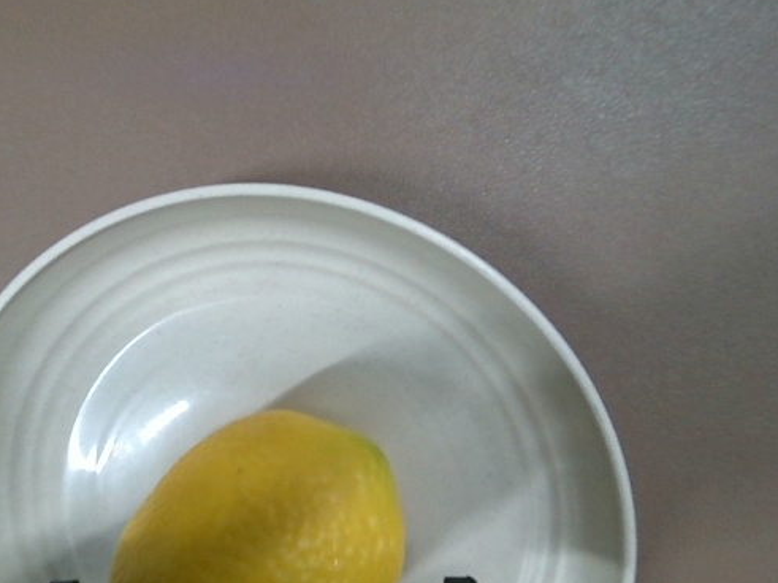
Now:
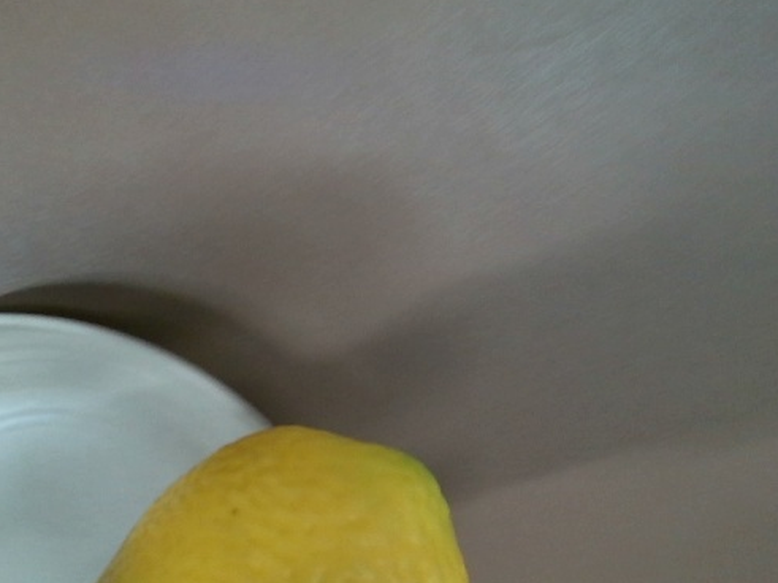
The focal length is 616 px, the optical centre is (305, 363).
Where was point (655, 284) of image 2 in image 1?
out of view
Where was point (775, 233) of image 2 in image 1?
out of view
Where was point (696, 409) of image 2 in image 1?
out of view
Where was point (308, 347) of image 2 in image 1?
[479, 214]
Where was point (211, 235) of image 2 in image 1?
[359, 105]
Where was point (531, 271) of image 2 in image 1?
[737, 78]
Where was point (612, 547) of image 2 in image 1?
out of view
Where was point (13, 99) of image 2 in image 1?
[145, 3]
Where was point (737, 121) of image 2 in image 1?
out of view
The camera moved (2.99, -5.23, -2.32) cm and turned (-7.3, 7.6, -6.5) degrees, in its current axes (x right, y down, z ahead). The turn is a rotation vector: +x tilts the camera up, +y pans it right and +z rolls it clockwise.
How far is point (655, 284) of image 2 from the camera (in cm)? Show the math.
Same point in image 1: out of view, so can't triangulate
Depth ≈ 17.8 cm
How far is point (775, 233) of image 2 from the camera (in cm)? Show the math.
Same point in image 1: out of view, so can't triangulate
Depth ≈ 17.2 cm
